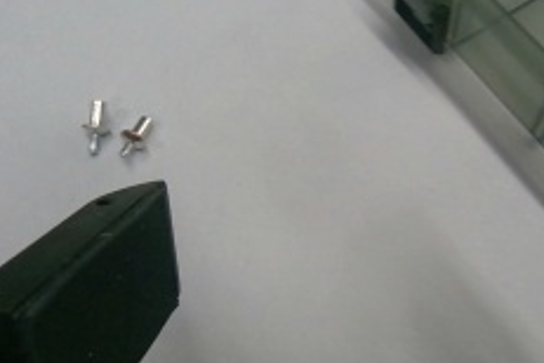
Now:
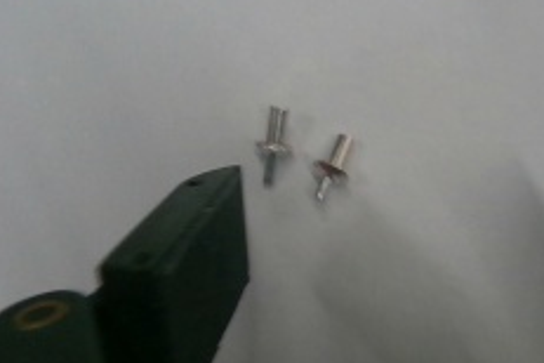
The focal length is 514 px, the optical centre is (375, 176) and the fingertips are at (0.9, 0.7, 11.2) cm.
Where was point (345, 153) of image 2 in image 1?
[145, 127]
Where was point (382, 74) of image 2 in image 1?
[177, 78]
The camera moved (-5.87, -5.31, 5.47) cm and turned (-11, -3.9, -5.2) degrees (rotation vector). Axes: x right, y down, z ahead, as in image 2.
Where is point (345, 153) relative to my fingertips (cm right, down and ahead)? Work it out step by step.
In image 1: (145, 127)
Lens distortion: small
Without the rotation = (145, 127) rotated by (11, 3.9, 5.2) degrees = (187, 7)
Shift in x = 187 - 345 = -158 px
Pixels from centre = 187 - 375 = -188 px
Depth = (focal length × move right - pixels from centre × move ahead) / shift = (514 × (-5.87) - (-188) × 5.47) / (-158) = (-3017.18 - (-1028.36)) / (-158) = -1988.82 / (-158) = 12.6 cm
Right of the camera = (x - centre x) × depth / focal length = (345 - 375) × 12.6 / 514 = -0.7 cm
Down from the camera = (y - centre y) × depth / focal length = (153 - 176) × 12.6 / 514 = -0.6 cm
Offset = (right, down, depth) - fingertips = (-0.7, -0.6, 12.6) - (0.9, 0.7, 11.2) = (-1.6, -1.3, 1.4) cm
Is that point where the fingertips would close? no
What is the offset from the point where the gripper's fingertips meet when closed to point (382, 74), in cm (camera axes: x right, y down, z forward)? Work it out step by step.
In image 1: (177, 78)
Lens distortion: small
Without the rotation = (177, 78) rotated by (11, 3.9, 5.2) degrees = (220, -43)
Shift in x = 220 - 382 = -162 px
Pixels from centre = 220 - 375 = -155 px
Depth = (focal length × move right - pixels from centre × move ahead) / shift = (514 × (-5.87) - (-155) × 5.47) / (-162) = (-3017.18 - (-847.85)) / (-162) = -2169.33 / (-162) = 13.4 cm
Right of the camera = (x - centre x) × depth / focal length = (382 - 375) × 13.4 / 514 = 0.2 cm
Down from the camera = (y - centre y) × depth / focal length = (74 - 176) × 13.4 / 514 = -2.7 cm
Offset = (right, down, depth) - fingertips = (0.2, -2.7, 13.4) - (0.9, 0.7, 11.2) = (-0.7, -3.4, 2.2) cm
Is that point where the fingertips would close? no
